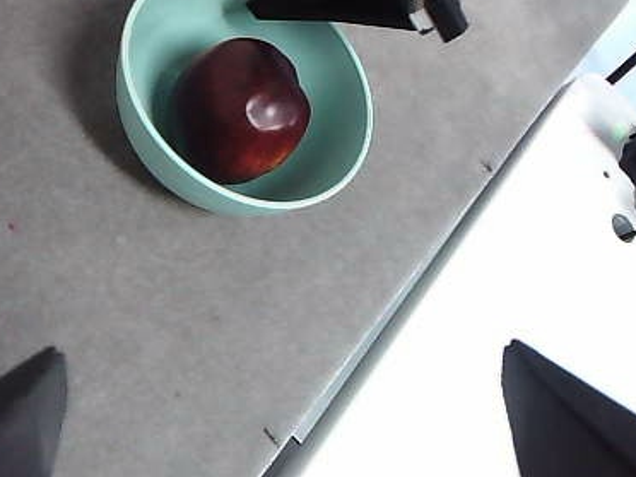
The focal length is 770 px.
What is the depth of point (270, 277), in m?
0.375
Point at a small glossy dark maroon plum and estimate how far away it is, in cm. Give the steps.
Pixel: (241, 101)
Edges: (208, 51), (267, 169)
Apparent span = √((267 − 208)² + (169 − 51)²) = 132 px
Physical span ≈ 5.9 cm
Distance = focal length × physical span ÷ apparent span = 770 × 5.9 ÷ 132 = 34.4 cm
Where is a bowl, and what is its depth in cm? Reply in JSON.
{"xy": [192, 7], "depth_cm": 36.7}
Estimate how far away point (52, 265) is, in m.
0.326
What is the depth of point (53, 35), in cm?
36.7
